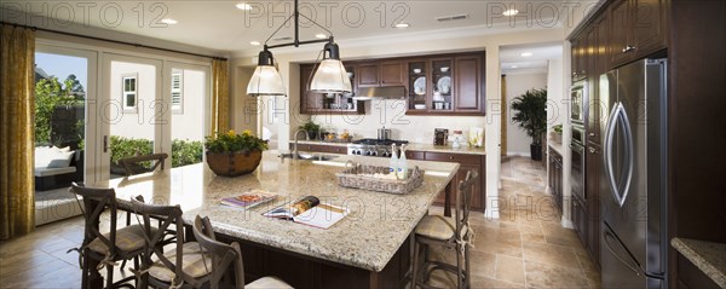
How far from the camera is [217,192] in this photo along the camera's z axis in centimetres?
207

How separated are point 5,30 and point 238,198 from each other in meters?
3.58

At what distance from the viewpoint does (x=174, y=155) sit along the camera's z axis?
5.35m

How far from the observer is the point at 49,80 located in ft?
12.6

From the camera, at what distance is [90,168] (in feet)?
14.0

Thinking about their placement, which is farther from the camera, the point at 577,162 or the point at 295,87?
the point at 295,87

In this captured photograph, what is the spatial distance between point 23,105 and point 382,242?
4.31 m

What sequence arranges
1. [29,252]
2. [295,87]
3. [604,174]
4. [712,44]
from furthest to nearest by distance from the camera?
[295,87], [29,252], [604,174], [712,44]

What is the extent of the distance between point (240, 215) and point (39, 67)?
3.88 m

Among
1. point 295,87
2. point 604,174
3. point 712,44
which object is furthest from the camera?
point 295,87

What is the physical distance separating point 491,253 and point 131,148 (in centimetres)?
481

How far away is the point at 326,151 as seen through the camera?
17.0 ft

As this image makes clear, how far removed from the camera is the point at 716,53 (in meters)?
1.47

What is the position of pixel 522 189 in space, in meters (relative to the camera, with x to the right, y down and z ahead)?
(2.67, 0.75, 5.70)

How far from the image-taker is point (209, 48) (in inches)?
219

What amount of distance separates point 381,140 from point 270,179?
9.45 ft

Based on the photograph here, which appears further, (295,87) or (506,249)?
(295,87)

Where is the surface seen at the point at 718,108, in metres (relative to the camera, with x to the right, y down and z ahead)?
(1.54, -0.16, 1.47)

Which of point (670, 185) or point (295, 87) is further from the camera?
point (295, 87)

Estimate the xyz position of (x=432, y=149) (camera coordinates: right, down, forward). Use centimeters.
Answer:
(92, 6, 449)

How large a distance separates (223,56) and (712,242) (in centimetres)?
619

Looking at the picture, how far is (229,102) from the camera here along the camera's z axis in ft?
19.5

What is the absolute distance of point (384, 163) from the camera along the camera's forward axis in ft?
10.2
